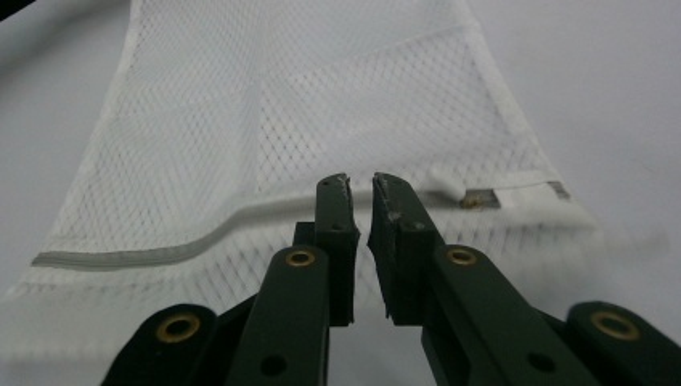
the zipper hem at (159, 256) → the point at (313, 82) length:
15 cm
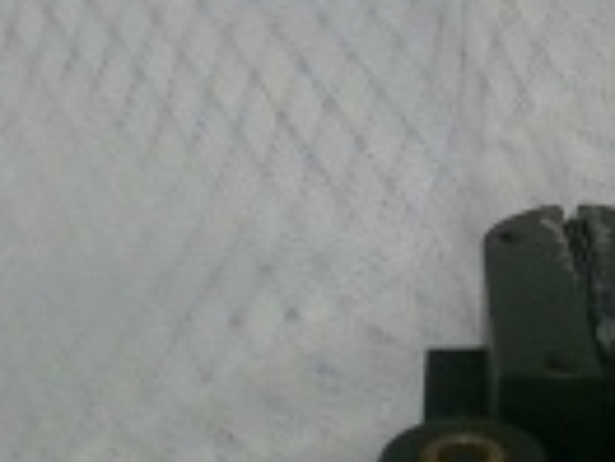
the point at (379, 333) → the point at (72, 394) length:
4 cm
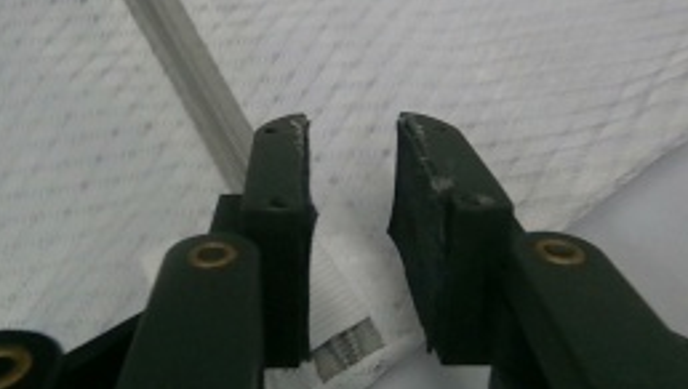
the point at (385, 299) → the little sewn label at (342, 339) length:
1 cm
